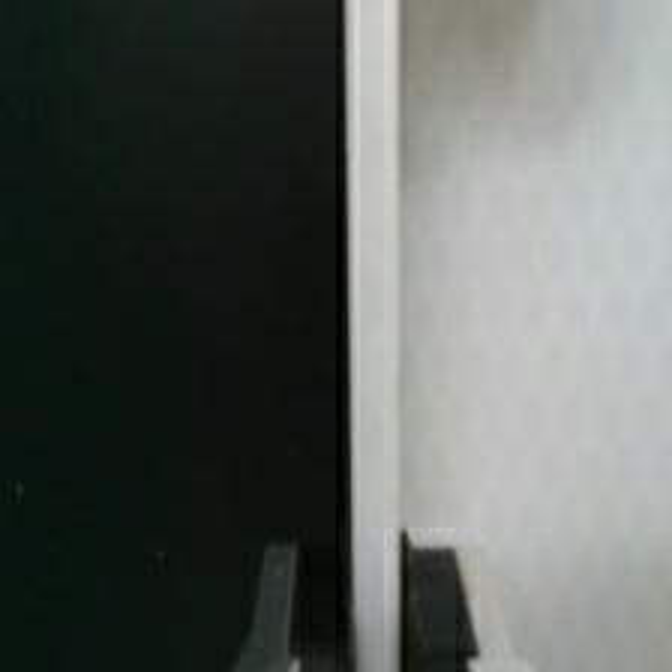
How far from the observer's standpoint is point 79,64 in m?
0.10

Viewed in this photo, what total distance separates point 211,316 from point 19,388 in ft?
0.15

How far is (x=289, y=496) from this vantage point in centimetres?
10.1

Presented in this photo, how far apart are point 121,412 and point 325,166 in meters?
0.05

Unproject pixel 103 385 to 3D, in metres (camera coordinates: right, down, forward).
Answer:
(-0.051, 0.007, 0.102)

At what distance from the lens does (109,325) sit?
10.0cm

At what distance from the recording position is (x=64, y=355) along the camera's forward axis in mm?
102

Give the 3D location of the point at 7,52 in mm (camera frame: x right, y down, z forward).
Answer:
(-68, -32, 96)

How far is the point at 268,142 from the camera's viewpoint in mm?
93

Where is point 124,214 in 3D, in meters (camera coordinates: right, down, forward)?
(-0.044, -0.013, 0.098)

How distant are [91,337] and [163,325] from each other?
0.053 ft

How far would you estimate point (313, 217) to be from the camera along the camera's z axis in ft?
0.31

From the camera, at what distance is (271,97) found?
3.64 inches

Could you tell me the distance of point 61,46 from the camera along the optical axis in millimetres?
95

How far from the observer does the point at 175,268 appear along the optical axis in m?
0.10

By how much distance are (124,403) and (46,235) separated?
2.5cm

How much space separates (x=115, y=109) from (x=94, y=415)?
1.45 inches
